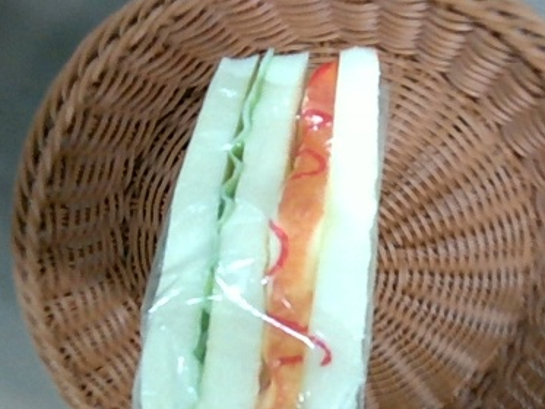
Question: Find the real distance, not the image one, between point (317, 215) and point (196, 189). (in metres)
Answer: 0.033 m.

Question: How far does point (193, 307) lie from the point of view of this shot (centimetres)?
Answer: 13.3 cm.

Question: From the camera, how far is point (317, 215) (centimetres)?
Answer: 13.9 cm.

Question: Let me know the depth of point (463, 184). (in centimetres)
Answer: 27.0 cm.

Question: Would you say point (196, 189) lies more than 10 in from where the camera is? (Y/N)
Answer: N.

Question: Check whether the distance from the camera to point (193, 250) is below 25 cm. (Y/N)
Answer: Y.

